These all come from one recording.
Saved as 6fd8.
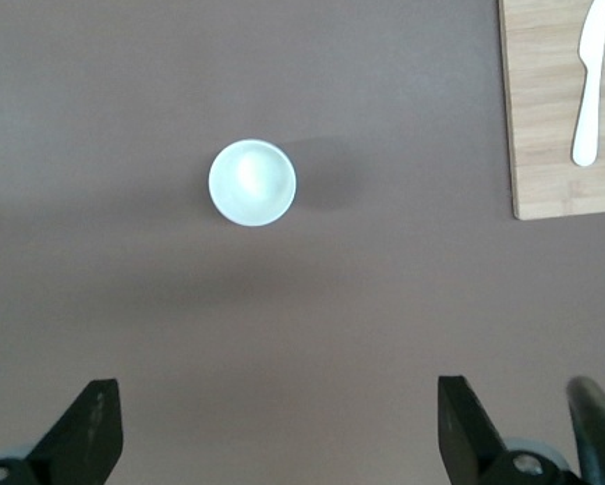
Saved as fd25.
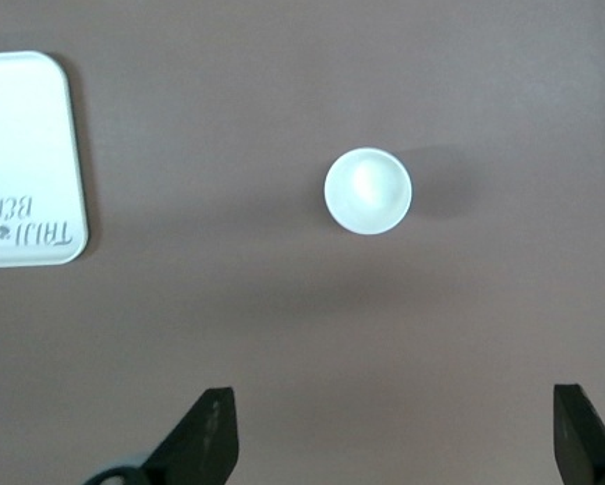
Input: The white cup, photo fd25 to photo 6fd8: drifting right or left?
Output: Left
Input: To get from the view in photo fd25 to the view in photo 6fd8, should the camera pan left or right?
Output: Right
